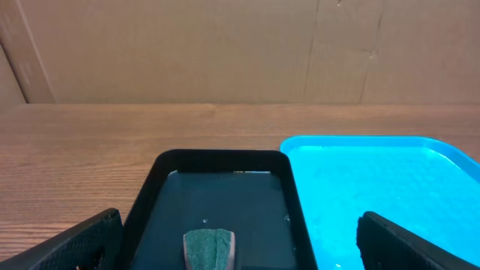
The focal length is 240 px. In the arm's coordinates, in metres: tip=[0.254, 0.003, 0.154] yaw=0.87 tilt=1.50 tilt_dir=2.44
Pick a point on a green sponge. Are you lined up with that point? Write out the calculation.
Green sponge: at (209, 249)
Going straight down, the gripper lands: below the image
Error right in the image: about -0.026 m
Error up in the image: about 0.082 m
Image right, in the arm's axes = (cos(yaw), sin(yaw)) = (cos(0.87), sin(0.87)) = (0.645, 0.764)
Image up, in the arm's axes = (-sin(yaw), cos(yaw)) = (-0.764, 0.645)
Move = error right * image right + error up * image up = -0.026 * (0.645, 0.764) + 0.082 * (-0.764, 0.645) = (-0.079, 0.033) m
New position = tip + move = (0.254, 0.003) + (-0.079, 0.033) = (0.175, 0.036) m
Length of the move = sqrt((-0.079)^2 + 0.033^2) = 0.086 m
Lined up (within 0.02 m)? 0.086 >= 0.02, so no
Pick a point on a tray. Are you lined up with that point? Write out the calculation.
Tray: at (375, 181)
Going straight down, the gripper lands: below the image
Error right in the image: about 0.202 m
Error up in the image: about 0.210 m
Image right, in the arm's axes = (cos(yaw), sin(yaw)) = (cos(0.87), sin(0.87)) = (0.645, 0.764)
Image up, in the arm's axes = (-sin(yaw), cos(yaw)) = (-0.764, 0.645)
Move = error right * image right + error up * image up = 0.202 * (0.645, 0.764) + 0.210 * (-0.764, 0.645) = (-0.030, 0.290) m
New position = tip + move = (0.254, 0.003) + (-0.030, 0.290) = (0.224, 0.293) m
Length of the move = sqrt((-0.030)^2 + 0.290^2) = 0.292 m
Lined up (within 0.02 m)? 0.292 >= 0.02, so no
